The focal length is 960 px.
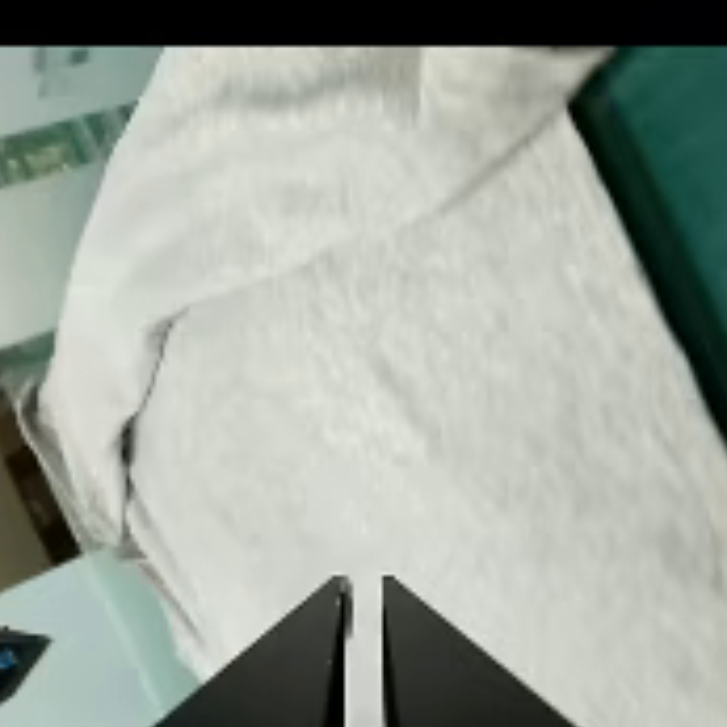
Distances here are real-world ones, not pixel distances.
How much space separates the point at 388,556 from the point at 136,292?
0.639 feet

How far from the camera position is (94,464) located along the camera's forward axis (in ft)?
2.150

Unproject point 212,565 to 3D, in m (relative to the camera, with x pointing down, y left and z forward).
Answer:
(0.117, 0.088, 0.549)

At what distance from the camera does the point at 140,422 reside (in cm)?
56.4

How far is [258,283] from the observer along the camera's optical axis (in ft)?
1.198

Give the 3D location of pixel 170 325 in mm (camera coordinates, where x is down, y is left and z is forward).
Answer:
(-19, 94, 469)

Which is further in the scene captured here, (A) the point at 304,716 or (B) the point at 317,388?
(B) the point at 317,388

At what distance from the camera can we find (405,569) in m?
0.348

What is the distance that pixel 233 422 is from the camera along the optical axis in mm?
441

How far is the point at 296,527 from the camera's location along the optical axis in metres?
0.423

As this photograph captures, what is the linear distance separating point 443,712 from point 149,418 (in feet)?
1.513

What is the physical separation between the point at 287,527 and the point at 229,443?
0.054m

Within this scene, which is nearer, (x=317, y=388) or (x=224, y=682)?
(x=224, y=682)

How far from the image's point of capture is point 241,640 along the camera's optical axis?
1.811 ft

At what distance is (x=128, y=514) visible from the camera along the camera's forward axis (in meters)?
0.667

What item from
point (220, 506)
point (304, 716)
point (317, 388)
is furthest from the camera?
point (220, 506)

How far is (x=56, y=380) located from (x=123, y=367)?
0.161 metres

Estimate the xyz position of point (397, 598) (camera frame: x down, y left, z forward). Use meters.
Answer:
(0.038, -0.005, 0.152)

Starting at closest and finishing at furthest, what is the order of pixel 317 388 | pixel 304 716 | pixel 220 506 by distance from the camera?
1. pixel 304 716
2. pixel 317 388
3. pixel 220 506

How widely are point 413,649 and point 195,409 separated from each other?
1.180 feet

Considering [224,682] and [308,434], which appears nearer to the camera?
[224,682]

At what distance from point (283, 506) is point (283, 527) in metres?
0.014

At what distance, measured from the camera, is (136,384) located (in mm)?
533
